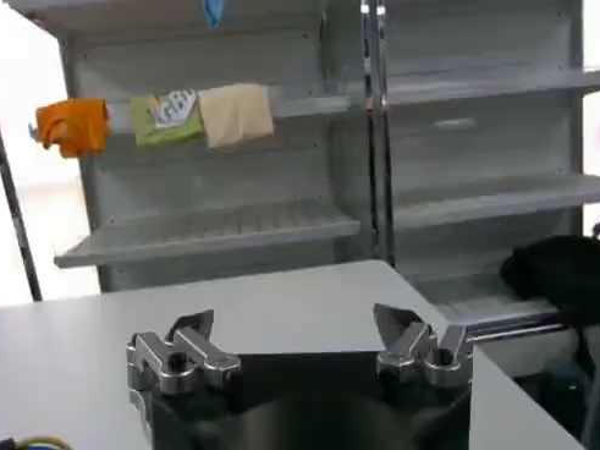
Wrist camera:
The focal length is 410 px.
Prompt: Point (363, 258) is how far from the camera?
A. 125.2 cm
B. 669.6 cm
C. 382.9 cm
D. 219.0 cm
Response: A. 125.2 cm

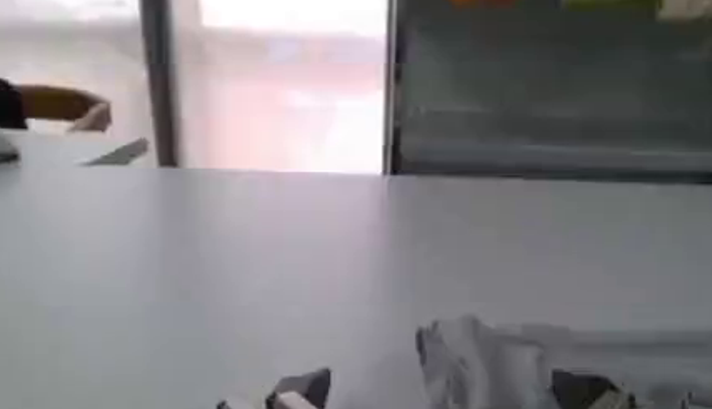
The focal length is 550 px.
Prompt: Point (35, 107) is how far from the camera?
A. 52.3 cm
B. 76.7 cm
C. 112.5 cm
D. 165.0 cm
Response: D. 165.0 cm

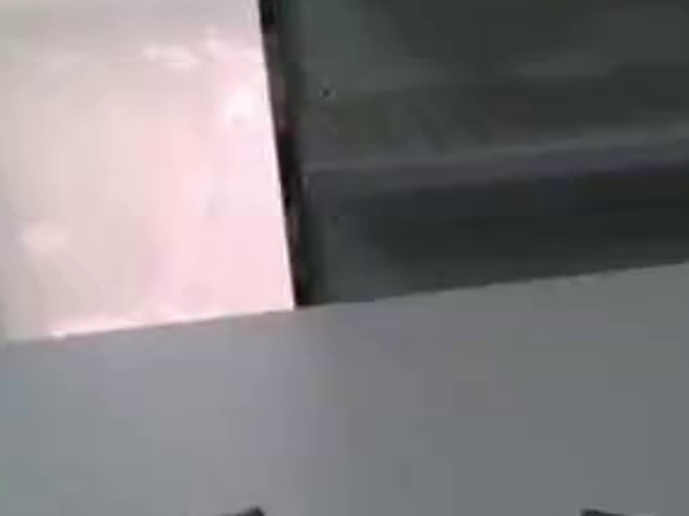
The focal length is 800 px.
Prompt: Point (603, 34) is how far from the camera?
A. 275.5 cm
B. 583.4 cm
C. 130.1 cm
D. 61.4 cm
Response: C. 130.1 cm

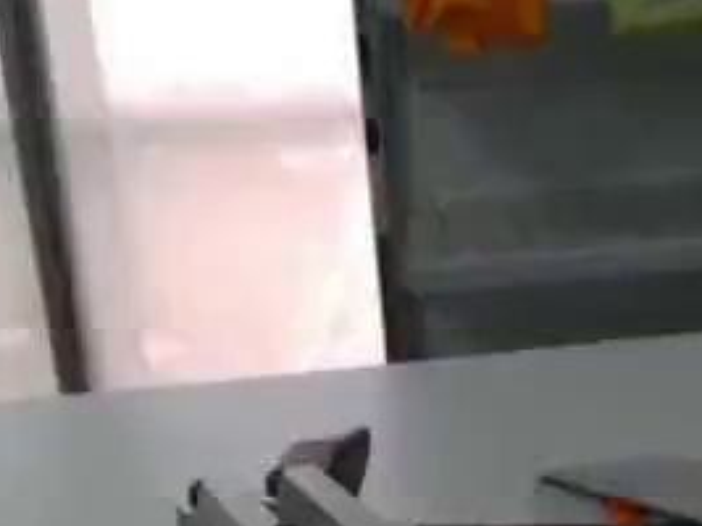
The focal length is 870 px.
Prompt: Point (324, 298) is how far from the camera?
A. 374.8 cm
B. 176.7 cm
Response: B. 176.7 cm

